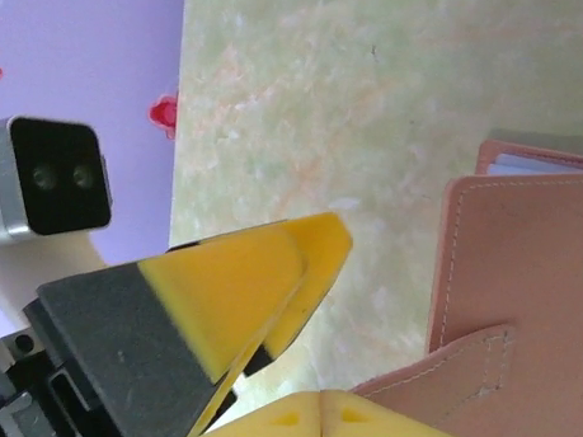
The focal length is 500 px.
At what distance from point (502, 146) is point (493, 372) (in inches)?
4.30

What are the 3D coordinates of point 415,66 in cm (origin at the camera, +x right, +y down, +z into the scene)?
(6.4, -7.8, 25.2)

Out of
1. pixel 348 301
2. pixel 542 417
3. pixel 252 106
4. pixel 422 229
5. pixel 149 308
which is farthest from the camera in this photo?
pixel 252 106

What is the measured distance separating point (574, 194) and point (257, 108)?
0.948ft

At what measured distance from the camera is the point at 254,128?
15.59 inches

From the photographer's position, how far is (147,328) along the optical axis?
4.87 inches

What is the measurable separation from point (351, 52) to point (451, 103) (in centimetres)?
8.6

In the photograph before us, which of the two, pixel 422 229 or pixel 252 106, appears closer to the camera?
pixel 422 229

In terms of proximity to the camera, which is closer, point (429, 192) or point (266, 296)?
point (266, 296)

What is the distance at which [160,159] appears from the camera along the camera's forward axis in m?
0.62

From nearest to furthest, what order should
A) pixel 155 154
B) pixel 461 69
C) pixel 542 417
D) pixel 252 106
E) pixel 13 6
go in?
pixel 542 417 → pixel 461 69 → pixel 252 106 → pixel 13 6 → pixel 155 154

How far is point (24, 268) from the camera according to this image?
6.79 inches

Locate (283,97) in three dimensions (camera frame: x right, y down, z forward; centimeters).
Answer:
(-0.5, -8.8, 36.0)

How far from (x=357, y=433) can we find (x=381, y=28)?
24.7 cm

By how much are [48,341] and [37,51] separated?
1.592 ft

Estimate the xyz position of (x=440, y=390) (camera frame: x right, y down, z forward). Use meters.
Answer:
(0.039, 0.045, 0.127)

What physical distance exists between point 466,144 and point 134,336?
17.1 centimetres

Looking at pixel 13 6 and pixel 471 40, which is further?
pixel 13 6

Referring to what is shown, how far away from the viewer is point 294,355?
13.96 inches

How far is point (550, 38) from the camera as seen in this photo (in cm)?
19.2

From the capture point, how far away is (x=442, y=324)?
133mm

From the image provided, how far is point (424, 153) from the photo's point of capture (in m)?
0.25

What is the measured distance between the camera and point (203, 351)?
0.12 meters
